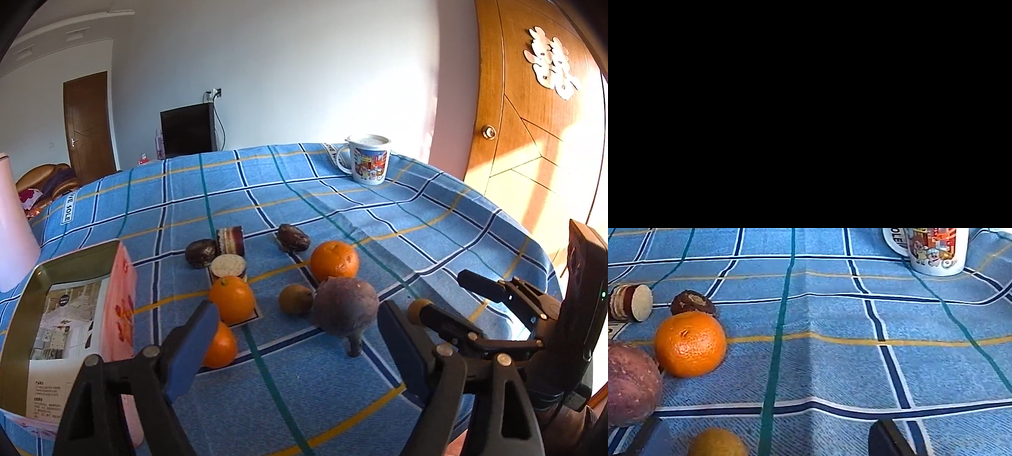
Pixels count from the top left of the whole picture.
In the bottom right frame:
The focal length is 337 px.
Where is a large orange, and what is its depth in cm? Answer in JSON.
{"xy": [690, 343], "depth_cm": 19.5}
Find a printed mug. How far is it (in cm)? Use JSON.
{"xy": [933, 234], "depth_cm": 35.1}
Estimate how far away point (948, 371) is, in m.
0.196
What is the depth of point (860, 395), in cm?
18.3
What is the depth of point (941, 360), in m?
0.208
